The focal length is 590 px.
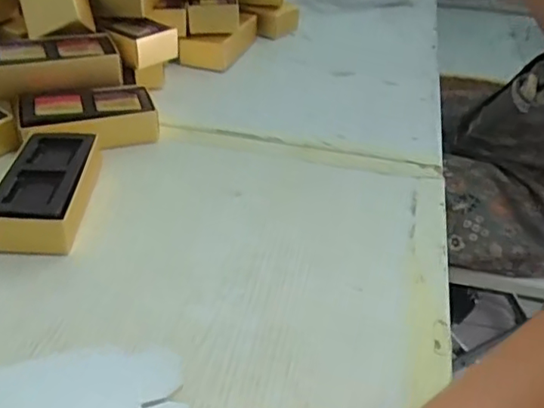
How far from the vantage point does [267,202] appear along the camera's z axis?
46.4cm

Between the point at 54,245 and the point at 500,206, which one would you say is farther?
the point at 500,206

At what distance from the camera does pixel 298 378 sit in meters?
0.335

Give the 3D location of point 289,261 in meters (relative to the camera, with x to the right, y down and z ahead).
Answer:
(0.012, 0.039, 0.412)

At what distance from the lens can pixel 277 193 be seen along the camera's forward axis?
47.7 centimetres

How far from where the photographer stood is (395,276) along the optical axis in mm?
409

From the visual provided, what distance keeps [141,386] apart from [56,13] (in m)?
0.387

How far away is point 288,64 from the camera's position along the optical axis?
691 mm

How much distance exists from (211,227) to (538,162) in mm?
592

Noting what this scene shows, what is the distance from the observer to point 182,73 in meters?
0.654

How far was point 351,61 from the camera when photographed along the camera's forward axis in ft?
2.291

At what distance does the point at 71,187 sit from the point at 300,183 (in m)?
0.179

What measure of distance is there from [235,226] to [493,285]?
0.567 m

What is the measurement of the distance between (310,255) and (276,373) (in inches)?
4.07

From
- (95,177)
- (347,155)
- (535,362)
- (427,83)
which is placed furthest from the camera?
(427,83)

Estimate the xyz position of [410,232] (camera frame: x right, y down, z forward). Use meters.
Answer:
(0.103, 0.021, 0.445)

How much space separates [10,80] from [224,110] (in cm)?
21.8

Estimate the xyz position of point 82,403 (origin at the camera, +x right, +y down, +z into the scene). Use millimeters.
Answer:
(-96, 101, 301)

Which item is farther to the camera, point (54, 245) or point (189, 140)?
point (189, 140)

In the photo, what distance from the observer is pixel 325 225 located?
44.5 centimetres

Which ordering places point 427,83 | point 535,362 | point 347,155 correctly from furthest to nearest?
point 427,83 > point 347,155 > point 535,362

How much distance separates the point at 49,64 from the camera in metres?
0.510

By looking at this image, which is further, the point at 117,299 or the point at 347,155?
the point at 347,155
